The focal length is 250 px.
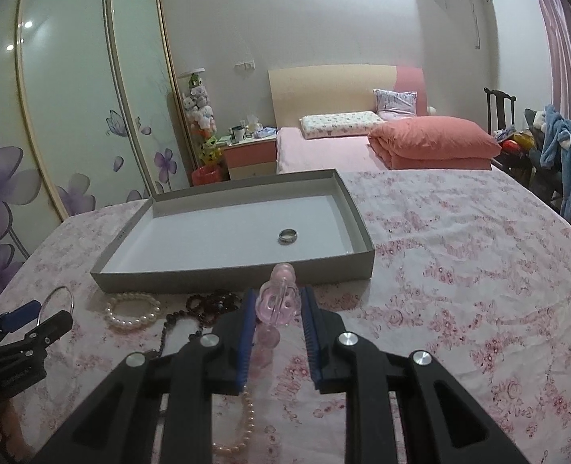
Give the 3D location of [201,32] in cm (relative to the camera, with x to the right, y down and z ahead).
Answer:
(-75.3, -183.9, 161.4)

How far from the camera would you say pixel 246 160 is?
2.016 meters

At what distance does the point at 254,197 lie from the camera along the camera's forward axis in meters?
0.391

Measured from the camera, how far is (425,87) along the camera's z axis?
180.4cm

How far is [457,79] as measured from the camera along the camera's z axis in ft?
5.781

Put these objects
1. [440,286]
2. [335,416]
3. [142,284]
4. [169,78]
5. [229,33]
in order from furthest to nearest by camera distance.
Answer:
[169,78], [229,33], [142,284], [440,286], [335,416]

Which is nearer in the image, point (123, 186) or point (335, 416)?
point (335, 416)

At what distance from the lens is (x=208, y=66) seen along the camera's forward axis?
181.7 cm

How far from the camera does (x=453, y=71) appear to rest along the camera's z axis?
172.3 centimetres

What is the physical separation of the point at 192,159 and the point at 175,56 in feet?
3.575

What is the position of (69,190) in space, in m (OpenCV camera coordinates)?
(-1.027, -0.203, 0.822)

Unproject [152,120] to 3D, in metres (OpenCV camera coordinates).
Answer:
(-1.018, -0.865, 1.552)

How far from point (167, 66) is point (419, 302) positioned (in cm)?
250.7

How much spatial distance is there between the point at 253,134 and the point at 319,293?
2.029m

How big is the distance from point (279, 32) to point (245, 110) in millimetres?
841

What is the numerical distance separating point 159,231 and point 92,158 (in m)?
1.125

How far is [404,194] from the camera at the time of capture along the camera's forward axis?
35.5 centimetres

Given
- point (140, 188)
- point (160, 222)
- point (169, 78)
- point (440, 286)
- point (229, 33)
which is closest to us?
point (440, 286)

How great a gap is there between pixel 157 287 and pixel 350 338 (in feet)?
0.755

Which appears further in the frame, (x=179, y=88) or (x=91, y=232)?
(x=179, y=88)

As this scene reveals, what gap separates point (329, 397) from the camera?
0.142m

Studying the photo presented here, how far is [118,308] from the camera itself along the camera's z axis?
0.756 ft

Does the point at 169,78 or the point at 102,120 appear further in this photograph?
the point at 169,78
